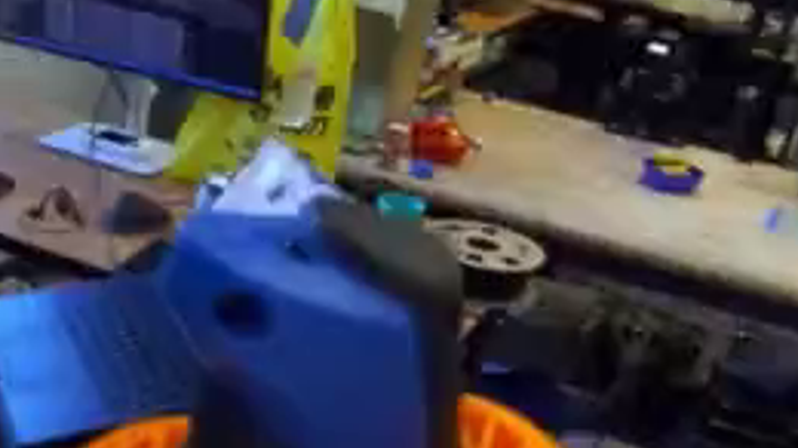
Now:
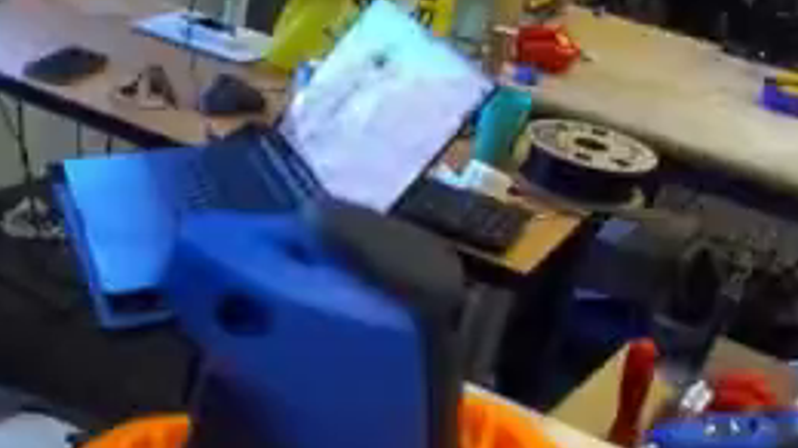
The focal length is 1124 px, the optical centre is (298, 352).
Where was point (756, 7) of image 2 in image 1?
[633, 90]
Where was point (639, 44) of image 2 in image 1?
[527, 130]
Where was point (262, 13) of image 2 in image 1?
[163, 123]
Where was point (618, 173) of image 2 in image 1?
[509, 271]
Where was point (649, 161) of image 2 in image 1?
[537, 257]
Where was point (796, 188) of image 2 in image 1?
[679, 268]
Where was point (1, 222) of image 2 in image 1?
out of view
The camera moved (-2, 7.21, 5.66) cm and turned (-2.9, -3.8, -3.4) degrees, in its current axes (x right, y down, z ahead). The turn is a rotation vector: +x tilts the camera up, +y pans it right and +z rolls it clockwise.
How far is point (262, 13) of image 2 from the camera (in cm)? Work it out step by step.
In image 1: (163, 123)
Lens distortion: small
Corrected for the turn = (163, 123) rotated by (2.9, 3.8, 3.4) degrees = (253, 59)
Parallax in y = 59 - 13 = 46 px
Pixels from centre = 59 - 352 = -293 px
Depth = (focal length × move down - pixels from centre × move ahead) / parallax = (1124 × 7.21 - (-293) × 5.66) / 46 = (8104.04 - (-1658.38)) / 46 = 9762.42 / 46 = 212.2 cm
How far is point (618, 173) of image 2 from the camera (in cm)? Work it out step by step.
In image 1: (509, 271)
Lens distortion: small
Corrected for the turn = (509, 271) rotated by (2.9, 3.8, 3.4) degrees = (595, 227)
Parallax in y = 227 - 173 = 54 px
Pixels from centre = 227 - 352 = -125 px
Depth = (focal length × move down - pixels from centre × move ahead) / parallax = (1124 × 7.21 - (-125) × 5.66) / 54 = (8104.04 - (-707.5)) / 54 = 8811.54 / 54 = 163.2 cm
